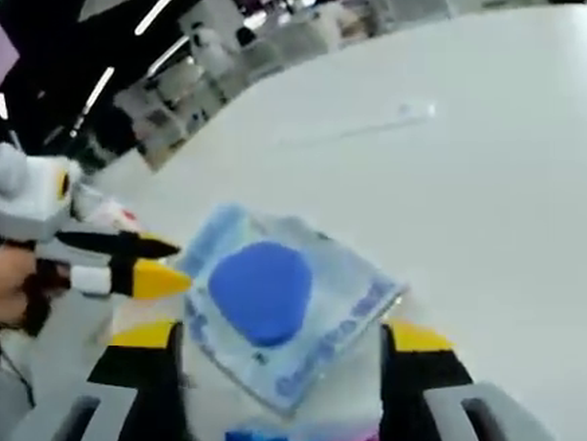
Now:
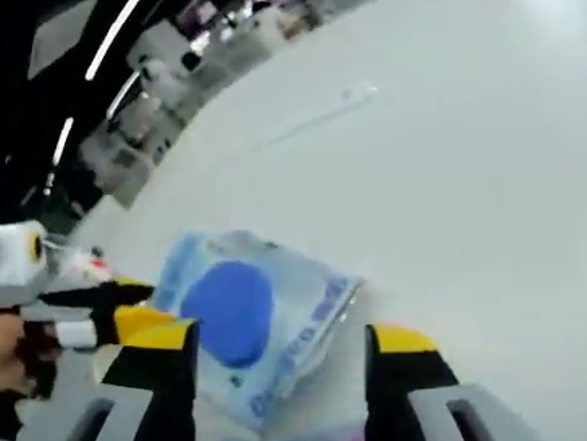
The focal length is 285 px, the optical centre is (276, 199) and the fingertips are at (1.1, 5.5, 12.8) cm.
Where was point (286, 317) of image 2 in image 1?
[325, 307]
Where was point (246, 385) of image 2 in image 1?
[272, 364]
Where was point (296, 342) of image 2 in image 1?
[336, 331]
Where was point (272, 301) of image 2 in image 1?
[310, 289]
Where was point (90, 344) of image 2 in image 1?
[103, 292]
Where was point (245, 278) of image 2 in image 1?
[284, 262]
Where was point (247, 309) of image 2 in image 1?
[283, 292]
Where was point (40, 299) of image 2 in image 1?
[57, 237]
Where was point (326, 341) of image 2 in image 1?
[366, 336]
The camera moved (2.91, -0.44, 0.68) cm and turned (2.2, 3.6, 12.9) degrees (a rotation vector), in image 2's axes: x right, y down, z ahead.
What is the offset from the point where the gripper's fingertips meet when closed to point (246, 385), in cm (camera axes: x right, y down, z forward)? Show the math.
In image 1: (272, 364)
Lens distortion: too large to triangulate
Depth ≈ 14.5 cm
Right of the camera ≈ -1.8 cm
Down from the camera ≈ 11.2 cm
From the fingertips = (right, down, depth) - fingertips = (-1.8, 11.2, 14.5) - (1.1, 5.5, 12.8) = (-2.9, 5.7, 1.7) cm
Between the fingers? no
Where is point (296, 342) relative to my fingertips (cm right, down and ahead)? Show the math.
In image 1: (336, 331)
Lens distortion: too large to triangulate
Depth ≈ 14.0 cm
Right of the camera ≈ 1.1 cm
Down from the camera ≈ 7.7 cm
From the fingertips = (right, down, depth) - fingertips = (1.1, 7.7, 14.0) - (1.1, 5.5, 12.8) = (0.0, 2.2, 1.2) cm
Between the fingers? no
